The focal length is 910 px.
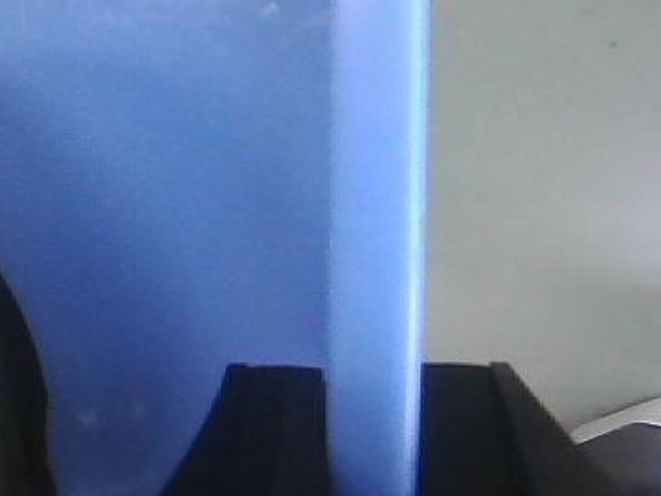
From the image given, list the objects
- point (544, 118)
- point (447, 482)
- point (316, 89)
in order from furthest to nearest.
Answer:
point (544, 118), point (316, 89), point (447, 482)

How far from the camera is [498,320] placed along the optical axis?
3.990ft

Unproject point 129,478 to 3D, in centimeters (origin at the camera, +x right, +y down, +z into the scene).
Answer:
(-4.0, 4.6, 18.8)

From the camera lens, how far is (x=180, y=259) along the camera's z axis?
0.194 metres

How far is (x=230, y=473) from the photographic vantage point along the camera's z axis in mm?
90

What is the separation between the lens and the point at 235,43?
18.2 cm

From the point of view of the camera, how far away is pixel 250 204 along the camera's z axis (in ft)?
0.598

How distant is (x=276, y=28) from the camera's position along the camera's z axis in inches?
6.77

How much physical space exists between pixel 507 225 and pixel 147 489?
102.7 centimetres

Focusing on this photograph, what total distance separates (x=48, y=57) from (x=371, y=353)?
14.3cm

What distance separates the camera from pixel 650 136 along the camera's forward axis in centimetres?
99.8

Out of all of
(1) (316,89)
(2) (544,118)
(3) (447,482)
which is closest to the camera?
(3) (447,482)

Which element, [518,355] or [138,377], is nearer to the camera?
[138,377]

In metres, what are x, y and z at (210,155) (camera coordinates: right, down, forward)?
(-0.025, -0.019, 0.188)

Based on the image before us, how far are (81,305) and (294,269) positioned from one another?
0.052 meters

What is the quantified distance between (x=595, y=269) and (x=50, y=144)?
0.978 m

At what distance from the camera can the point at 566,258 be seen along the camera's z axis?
112.3 centimetres

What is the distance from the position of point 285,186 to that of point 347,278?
6.8 centimetres

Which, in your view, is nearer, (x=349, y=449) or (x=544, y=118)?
(x=349, y=449)

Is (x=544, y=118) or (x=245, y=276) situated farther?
(x=544, y=118)

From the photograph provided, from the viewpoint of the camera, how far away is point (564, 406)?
1189 mm

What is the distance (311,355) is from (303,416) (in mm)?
72

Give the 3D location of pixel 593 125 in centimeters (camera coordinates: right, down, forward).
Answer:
(29.4, -13.6, 99.8)
